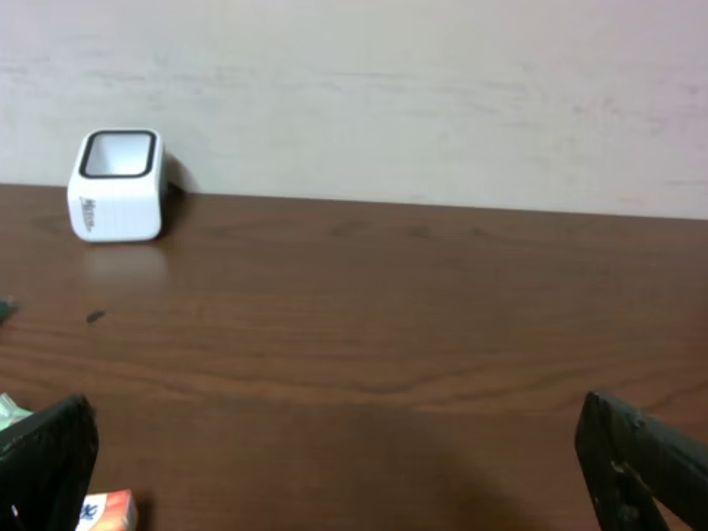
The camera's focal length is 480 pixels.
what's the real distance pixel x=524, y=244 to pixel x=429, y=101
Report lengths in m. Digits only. 0.20
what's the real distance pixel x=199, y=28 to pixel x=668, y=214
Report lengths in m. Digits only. 0.62
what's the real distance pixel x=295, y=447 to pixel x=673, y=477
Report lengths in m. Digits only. 0.25
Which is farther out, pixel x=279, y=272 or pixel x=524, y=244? pixel x=524, y=244
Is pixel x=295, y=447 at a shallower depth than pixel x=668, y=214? Yes
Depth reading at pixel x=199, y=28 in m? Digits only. 0.51
